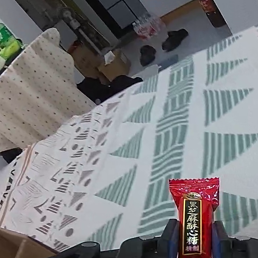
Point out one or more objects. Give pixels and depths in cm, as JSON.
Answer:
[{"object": "red wrapped candy", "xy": [193, 228], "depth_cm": 12.4}]

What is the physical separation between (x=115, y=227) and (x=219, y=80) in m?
0.251

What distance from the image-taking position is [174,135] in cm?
35.9

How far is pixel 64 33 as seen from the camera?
2.906 meters

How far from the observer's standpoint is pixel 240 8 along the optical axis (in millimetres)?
1213

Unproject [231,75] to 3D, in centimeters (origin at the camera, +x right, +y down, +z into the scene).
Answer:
(14.5, -8.2, 36.4)

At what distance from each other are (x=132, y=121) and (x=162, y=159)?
0.159m

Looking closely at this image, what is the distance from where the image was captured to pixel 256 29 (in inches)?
16.05

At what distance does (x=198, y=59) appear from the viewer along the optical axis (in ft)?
1.537

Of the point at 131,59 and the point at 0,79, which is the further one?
the point at 131,59

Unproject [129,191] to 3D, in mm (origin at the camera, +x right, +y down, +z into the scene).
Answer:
(-1, 82, 348)

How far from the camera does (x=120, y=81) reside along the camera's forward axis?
1739 mm

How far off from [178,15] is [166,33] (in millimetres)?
341

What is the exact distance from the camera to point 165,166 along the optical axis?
32.9 cm

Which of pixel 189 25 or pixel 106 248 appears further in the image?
pixel 189 25

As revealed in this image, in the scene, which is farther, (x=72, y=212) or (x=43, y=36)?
(x=43, y=36)

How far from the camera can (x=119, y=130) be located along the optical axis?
0.496 m

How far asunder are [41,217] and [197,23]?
1.950 m
